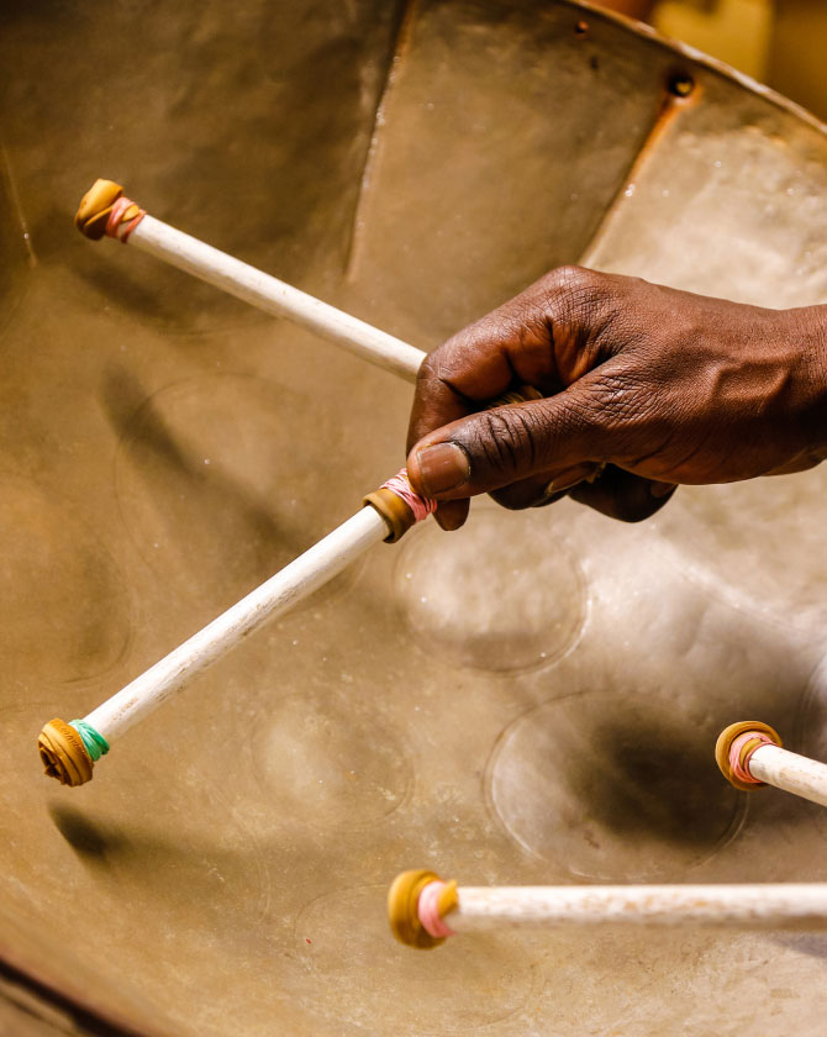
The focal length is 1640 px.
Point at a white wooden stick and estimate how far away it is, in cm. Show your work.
Position in the image: (243, 282)
Endpoints: (83, 200), (419, 368)
Size in pixels = sqrt((419 - 83)^2 + (368 - 200)^2) = 376 px
True size ≈ 13.7 cm
Distance from the camera = focal length * true size / size in pixels = 1640 * 13.7 / 376 = 59.8 cm
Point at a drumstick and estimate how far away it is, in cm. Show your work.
Position in the image: (226, 632)
Endpoints: (45, 766), (415, 495)
Size in pixels = sqrt((415 - 45)^2 + (766 - 495)^2) = 459 px
True size ≈ 14.6 cm
Distance from the camera = focal length * true size / size in pixels = 1640 * 14.6 / 459 = 52.2 cm
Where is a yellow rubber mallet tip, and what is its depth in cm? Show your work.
Position in the image: (410, 909)
Endpoints: (407, 872), (412, 946)
Size in pixels = sqrt((412 - 407)^2 + (946 - 872)^2) = 74 px
True size ≈ 2.0 cm
Distance from the camera = focal length * true size / size in pixels = 1640 * 2.0 / 74 = 44.3 cm
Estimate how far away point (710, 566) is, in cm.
65.2
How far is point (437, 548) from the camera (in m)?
0.658
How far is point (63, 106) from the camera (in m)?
0.629
